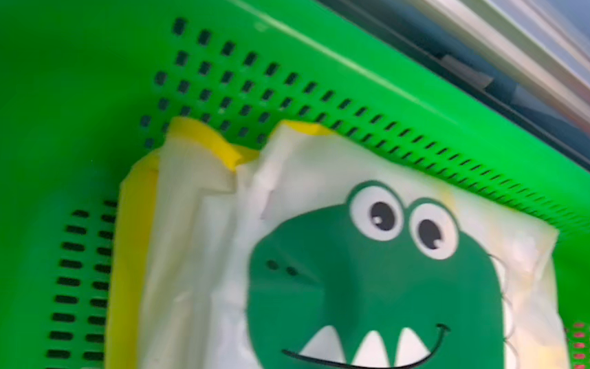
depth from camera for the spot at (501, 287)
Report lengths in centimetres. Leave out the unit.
20.3
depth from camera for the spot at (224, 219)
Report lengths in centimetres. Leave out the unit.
17.7
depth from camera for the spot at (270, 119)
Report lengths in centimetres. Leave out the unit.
19.9
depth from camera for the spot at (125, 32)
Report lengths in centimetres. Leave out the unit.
17.2
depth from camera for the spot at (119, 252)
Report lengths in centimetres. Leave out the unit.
20.0
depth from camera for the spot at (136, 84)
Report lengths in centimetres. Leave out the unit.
19.0
